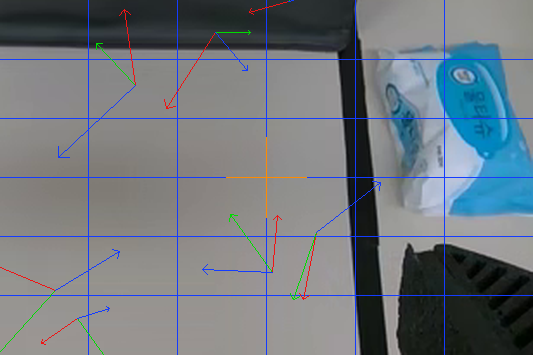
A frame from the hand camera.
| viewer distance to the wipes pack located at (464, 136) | 44 cm |
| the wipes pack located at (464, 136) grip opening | 8 cm |
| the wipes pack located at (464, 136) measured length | 12 cm |
